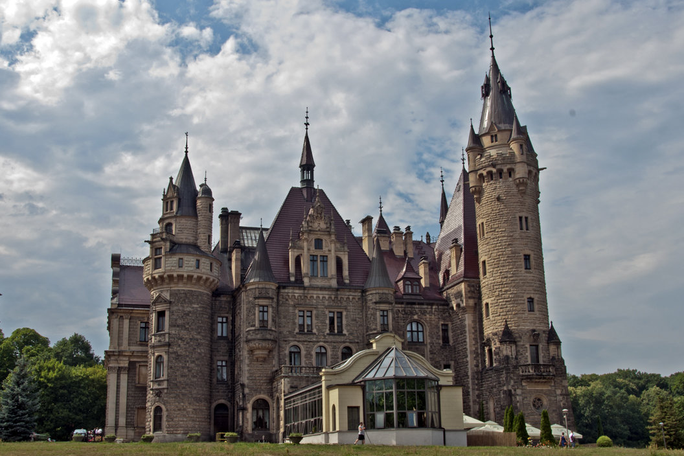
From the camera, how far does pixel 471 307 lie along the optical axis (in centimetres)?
5224

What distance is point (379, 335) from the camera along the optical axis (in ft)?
151

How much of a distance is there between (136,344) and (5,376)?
28.9 metres

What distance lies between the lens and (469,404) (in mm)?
51071

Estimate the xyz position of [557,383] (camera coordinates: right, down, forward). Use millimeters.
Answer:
(13102, 9481, 47491)

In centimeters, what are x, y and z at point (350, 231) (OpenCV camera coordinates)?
(63, 26, 5651)

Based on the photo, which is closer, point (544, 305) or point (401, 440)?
point (401, 440)

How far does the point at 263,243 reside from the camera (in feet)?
168

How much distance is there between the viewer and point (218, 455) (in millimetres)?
27531

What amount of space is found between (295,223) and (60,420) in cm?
2759

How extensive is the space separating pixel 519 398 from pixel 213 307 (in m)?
20.6

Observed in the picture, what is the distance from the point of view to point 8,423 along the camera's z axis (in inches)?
1782

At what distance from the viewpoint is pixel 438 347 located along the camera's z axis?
175 feet

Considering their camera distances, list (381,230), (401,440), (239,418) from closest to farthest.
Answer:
1. (401,440)
2. (239,418)
3. (381,230)

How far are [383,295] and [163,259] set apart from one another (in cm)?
1437

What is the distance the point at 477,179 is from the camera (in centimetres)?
5243

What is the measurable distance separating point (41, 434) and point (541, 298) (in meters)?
34.5

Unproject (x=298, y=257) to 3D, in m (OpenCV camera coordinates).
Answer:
(-2.94, 1.99, 52.33)

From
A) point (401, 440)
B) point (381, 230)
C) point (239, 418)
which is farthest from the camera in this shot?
point (381, 230)

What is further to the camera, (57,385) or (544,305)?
(57,385)

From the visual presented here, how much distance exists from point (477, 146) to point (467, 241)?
6819mm

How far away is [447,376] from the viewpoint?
41652 mm

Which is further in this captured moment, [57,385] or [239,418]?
[57,385]
